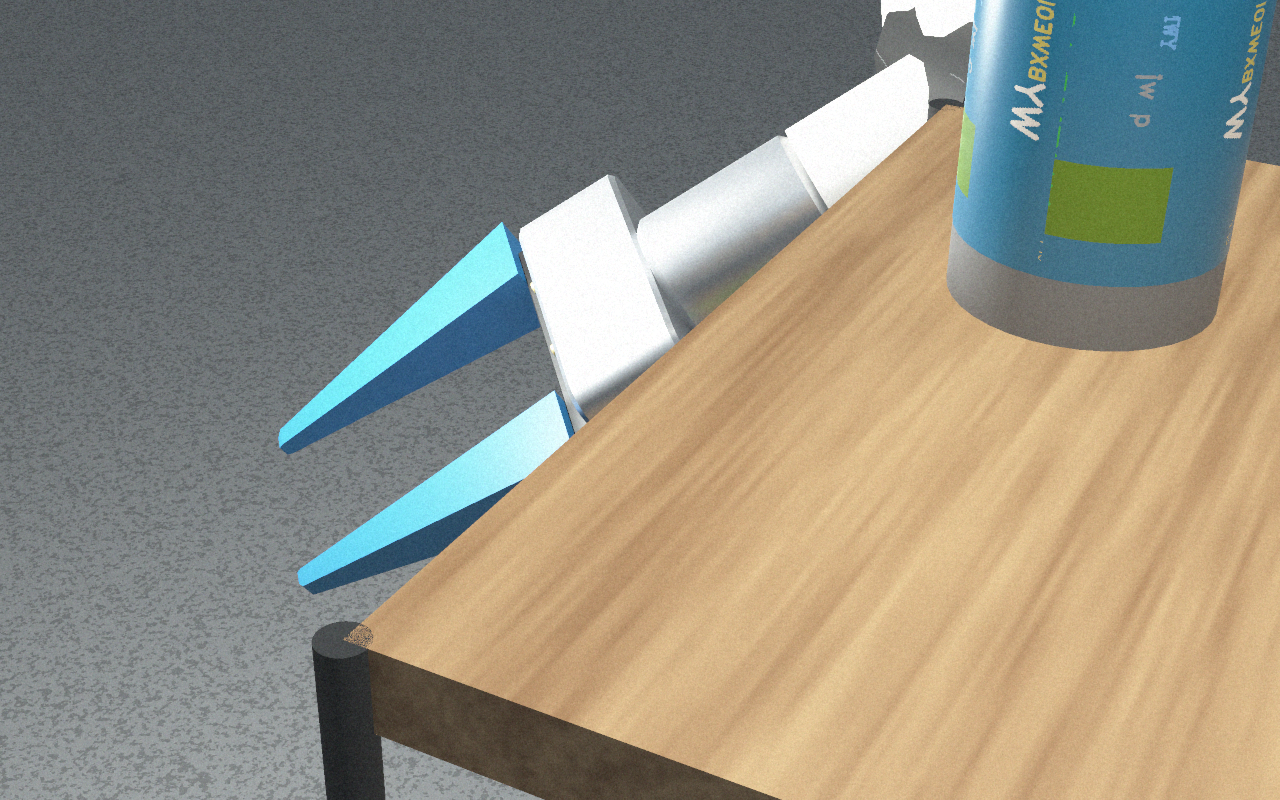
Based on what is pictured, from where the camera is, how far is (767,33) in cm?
206.4

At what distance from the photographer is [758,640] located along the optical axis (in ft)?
0.942

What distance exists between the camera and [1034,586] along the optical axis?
30.1 cm

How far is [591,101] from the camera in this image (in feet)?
6.104

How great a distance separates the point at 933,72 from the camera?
579 millimetres

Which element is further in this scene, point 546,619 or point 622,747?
point 546,619

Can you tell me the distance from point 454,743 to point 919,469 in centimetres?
10.4

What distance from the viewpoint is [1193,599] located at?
11.75 inches

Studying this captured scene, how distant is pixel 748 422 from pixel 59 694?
768 millimetres

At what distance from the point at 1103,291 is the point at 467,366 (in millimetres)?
1013

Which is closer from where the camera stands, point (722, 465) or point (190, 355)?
point (722, 465)

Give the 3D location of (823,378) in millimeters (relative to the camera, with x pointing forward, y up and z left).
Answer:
(364, 4, -37)

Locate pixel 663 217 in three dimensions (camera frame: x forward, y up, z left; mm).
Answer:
(608, 62, -8)

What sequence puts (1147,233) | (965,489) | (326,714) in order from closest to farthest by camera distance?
(326,714) < (965,489) < (1147,233)

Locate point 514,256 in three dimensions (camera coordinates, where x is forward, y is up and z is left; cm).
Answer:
(65.5, 5.2, 4.6)

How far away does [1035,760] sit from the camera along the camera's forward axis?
0.263 m

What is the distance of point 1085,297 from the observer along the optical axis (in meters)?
0.370

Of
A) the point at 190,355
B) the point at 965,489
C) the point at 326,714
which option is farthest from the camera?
the point at 190,355

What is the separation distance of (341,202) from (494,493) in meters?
1.076

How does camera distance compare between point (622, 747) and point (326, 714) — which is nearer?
point (622, 747)

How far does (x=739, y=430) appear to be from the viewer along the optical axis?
345 mm

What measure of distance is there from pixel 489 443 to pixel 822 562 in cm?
31.0

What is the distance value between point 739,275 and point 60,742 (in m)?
0.563
